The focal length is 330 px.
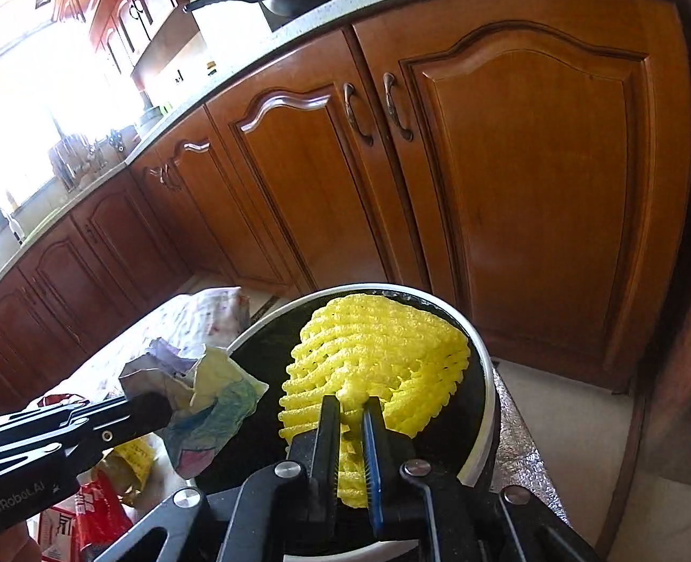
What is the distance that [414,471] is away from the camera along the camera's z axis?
0.230 feet

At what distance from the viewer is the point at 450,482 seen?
6.5cm

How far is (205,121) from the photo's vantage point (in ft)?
2.358

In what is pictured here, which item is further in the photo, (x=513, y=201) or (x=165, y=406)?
(x=513, y=201)

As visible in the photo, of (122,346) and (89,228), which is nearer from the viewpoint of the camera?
(122,346)

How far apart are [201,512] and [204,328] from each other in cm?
31.7

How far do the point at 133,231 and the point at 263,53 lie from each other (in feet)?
3.982

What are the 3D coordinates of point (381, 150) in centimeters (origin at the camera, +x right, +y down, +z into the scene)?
(5.8, -21.7, 51.4)

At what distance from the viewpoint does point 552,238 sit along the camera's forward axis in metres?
0.433

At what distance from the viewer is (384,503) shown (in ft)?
0.205

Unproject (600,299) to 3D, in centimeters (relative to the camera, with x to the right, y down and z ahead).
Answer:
(42.3, 1.7, 42.7)

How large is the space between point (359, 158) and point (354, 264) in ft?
0.917

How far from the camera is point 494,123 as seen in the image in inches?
14.98

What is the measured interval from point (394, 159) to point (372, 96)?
113 millimetres

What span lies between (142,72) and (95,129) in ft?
1.392

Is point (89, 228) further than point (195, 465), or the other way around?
point (89, 228)

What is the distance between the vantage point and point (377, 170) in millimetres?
548

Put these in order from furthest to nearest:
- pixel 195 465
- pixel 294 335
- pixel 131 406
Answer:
1. pixel 294 335
2. pixel 195 465
3. pixel 131 406

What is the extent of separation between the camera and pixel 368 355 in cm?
11.9

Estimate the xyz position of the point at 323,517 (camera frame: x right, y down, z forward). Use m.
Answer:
(-0.005, 0.052, 0.059)

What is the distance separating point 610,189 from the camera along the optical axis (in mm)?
325

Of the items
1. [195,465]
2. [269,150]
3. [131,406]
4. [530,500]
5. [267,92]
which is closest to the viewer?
[530,500]

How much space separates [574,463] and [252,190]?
3.160ft
